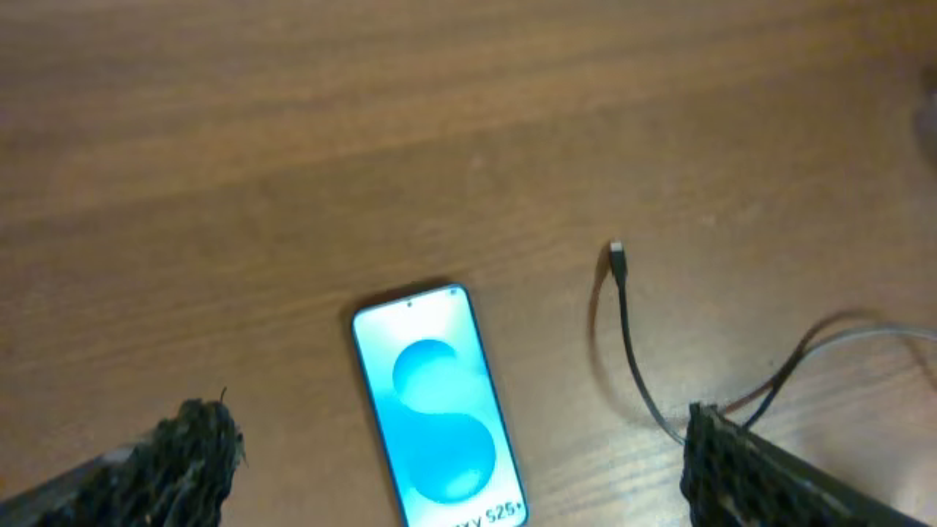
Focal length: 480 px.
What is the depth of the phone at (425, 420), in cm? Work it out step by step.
Real span ≈ 7.4 cm
Endpoints: (381, 433), (496, 401)
Span in the image = sqrt((496 - 381)^2 + (433 - 401)^2) = 119 px
Depth = focal length * real span / span in the image = 480 * 7.4 / 119 = 29.8 cm
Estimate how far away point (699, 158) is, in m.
0.364
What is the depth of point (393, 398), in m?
0.290
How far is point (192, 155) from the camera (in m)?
0.288
